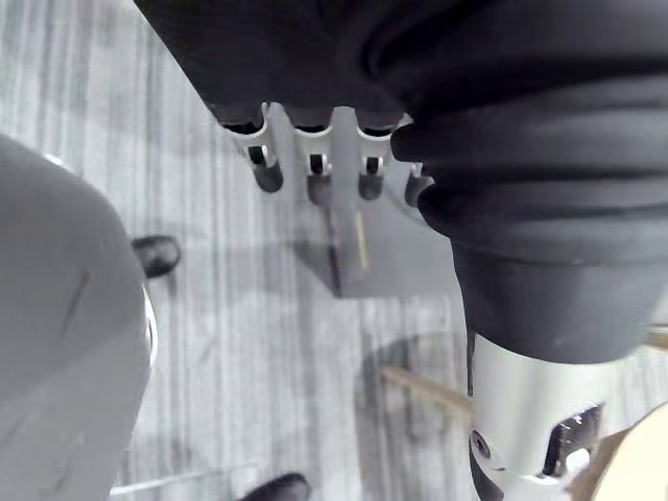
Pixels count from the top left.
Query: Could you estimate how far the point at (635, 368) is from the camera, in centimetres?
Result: 97.7 cm
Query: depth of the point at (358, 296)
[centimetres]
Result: 56.2 cm
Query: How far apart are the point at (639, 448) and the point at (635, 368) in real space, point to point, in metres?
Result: 0.980 m
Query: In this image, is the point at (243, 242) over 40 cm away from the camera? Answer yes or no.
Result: yes
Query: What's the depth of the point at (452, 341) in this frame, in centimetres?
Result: 70.8 cm
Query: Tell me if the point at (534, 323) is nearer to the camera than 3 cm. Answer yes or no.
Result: no
